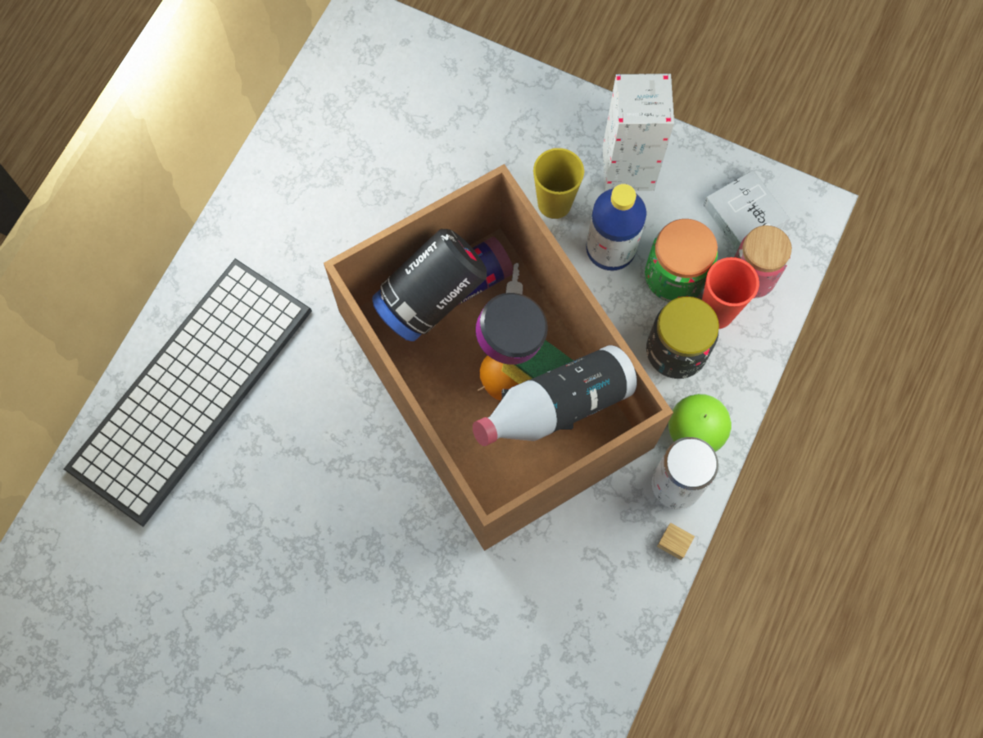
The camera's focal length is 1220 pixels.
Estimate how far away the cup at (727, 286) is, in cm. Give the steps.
Real size: about 7.7 cm
Edge pixels: (710, 306), (748, 264)
Size in pixels = sqrt((748 - 710)^2 + (306 - 264)^2) = 57 px
Distance from the camera = focal length * real size / size in pixels = 1220 * 7.7 / 57 = 164.8 cm
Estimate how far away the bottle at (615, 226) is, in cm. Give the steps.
Real size: about 6.6 cm
Edge pixels: (591, 222), (641, 232)
Size in pixels = sqrt((641 - 591)^2 + (232 - 222)^2) = 51 px
Distance from the camera = focal length * real size / size in pixels = 1220 * 6.6 / 51 = 157.9 cm
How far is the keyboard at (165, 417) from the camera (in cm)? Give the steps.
Real size: about 35.5 cm
Edge pixels: (103, 497), (271, 282)
Size in pixels = sqrt((271 - 103)^2 + (497 - 282)^2) = 273 px
Distance from the camera = focal length * real size / size in pixels = 1220 * 35.5 / 273 = 158.6 cm
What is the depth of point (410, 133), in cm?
173.5
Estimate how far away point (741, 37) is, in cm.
281.7
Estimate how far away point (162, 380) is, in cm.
160.1
